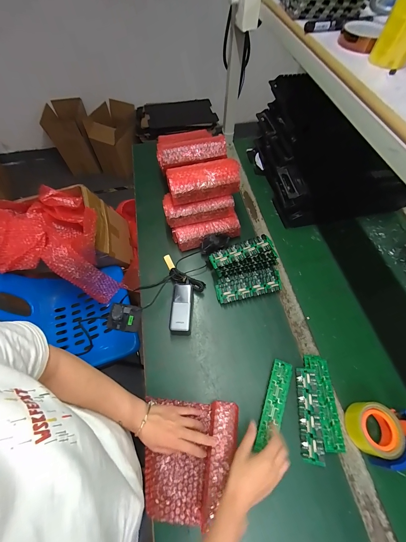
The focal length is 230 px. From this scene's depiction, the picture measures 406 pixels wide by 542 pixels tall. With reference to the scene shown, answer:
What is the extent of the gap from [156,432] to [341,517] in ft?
1.30

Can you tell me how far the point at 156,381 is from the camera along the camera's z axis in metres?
0.56

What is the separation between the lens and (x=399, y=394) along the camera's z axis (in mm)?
547

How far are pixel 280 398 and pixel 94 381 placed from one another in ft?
1.32

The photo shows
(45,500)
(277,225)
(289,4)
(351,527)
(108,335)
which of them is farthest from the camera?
(108,335)

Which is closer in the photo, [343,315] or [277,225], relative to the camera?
[343,315]

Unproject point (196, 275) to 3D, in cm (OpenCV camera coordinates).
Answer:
(-2.1, 1.4, 69.8)

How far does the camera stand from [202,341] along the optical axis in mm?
597

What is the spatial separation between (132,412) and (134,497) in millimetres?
138

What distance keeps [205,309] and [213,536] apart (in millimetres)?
421

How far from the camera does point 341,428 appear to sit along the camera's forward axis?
0.51 meters

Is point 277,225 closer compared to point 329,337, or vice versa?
point 329,337

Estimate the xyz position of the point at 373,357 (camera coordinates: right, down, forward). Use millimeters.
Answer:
(446, 227, 592)

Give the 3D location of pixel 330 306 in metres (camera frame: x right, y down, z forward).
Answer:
(0.374, 0.103, 0.665)

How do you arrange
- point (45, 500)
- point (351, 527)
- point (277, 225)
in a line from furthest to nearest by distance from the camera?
point (277, 225) → point (351, 527) → point (45, 500)

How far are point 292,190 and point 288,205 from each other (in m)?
0.04

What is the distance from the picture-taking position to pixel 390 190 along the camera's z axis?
0.73 m

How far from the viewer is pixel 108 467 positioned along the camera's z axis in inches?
10.92

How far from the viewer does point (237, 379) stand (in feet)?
1.80

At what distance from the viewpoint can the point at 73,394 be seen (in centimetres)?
38.4

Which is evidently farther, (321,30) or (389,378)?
(389,378)

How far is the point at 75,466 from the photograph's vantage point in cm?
22.8

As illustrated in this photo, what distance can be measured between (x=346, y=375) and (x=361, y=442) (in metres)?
0.14
